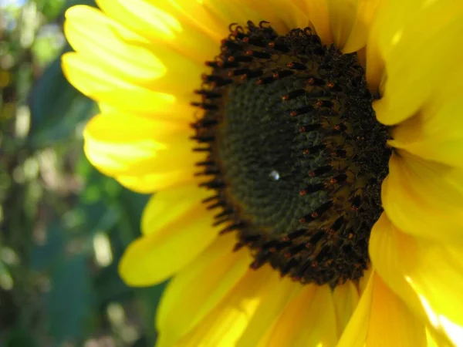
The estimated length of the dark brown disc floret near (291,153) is 6 cm.
